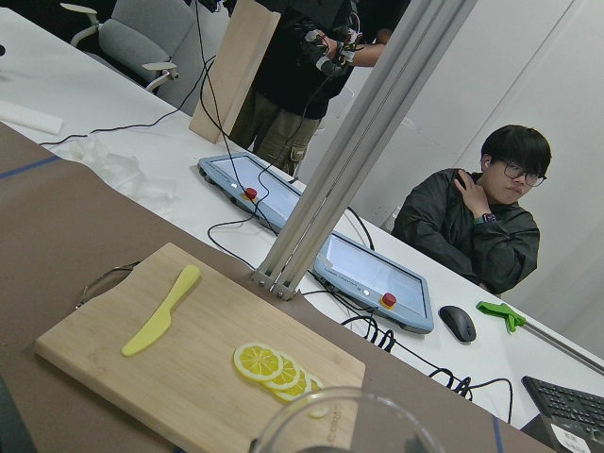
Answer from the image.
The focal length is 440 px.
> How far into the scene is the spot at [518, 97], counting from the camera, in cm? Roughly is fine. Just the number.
222
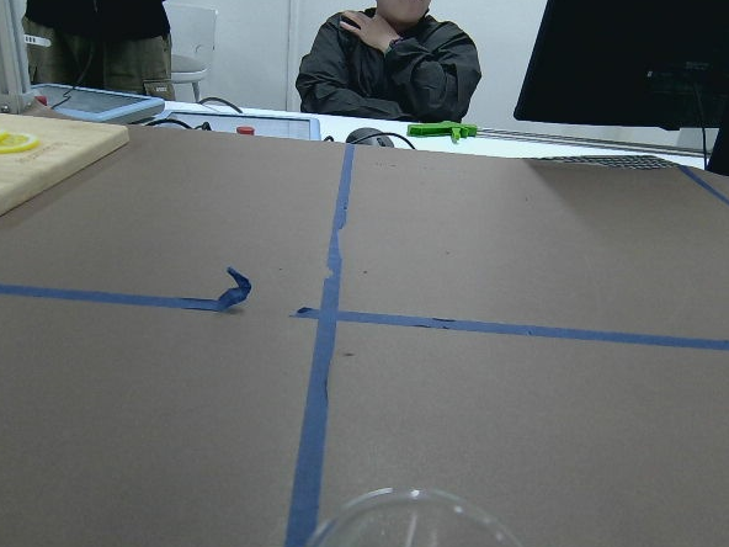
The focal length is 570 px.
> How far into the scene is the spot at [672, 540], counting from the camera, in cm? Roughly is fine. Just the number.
20
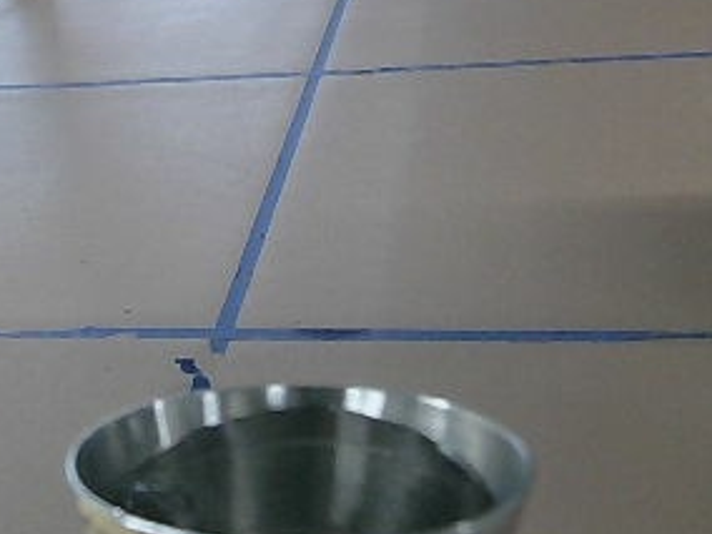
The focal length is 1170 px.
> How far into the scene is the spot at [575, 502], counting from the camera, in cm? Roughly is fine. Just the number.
47
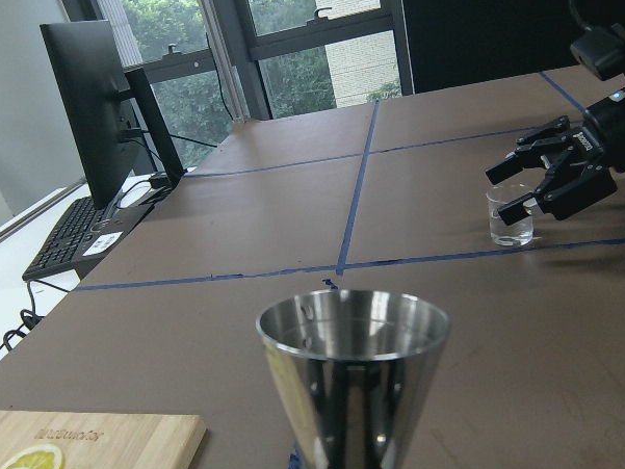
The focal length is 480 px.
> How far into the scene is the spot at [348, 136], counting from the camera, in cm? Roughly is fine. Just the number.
106
